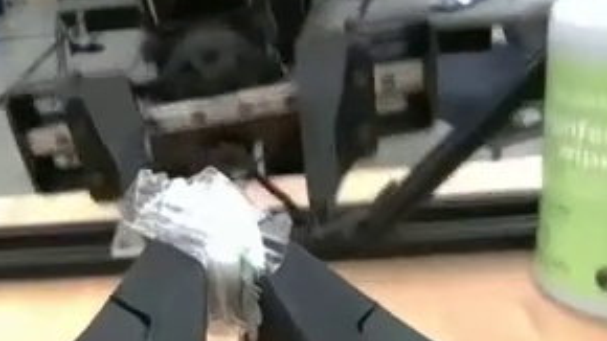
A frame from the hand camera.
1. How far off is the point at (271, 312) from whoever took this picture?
82 millimeters
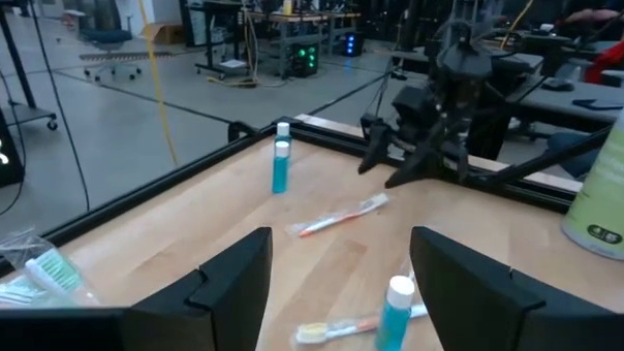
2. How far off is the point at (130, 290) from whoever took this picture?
386 millimeters
